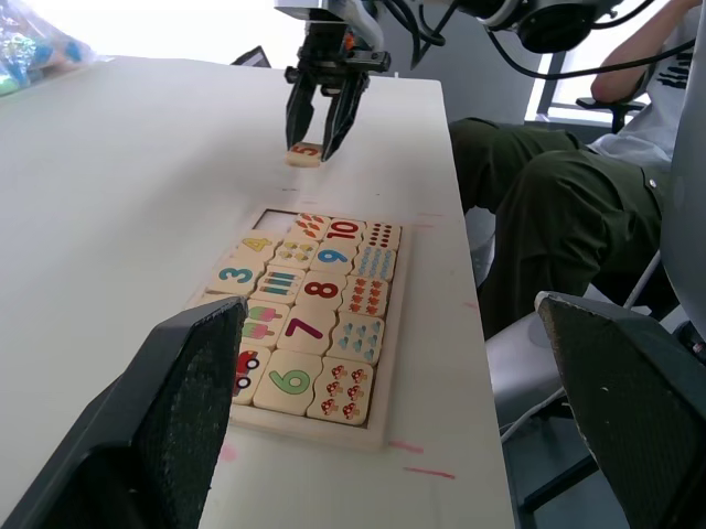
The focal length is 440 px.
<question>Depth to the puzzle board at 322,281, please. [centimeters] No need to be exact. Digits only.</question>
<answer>29</answer>
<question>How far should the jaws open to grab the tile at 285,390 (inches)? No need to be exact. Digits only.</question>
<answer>1</answer>
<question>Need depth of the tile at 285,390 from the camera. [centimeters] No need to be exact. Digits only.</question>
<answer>22</answer>
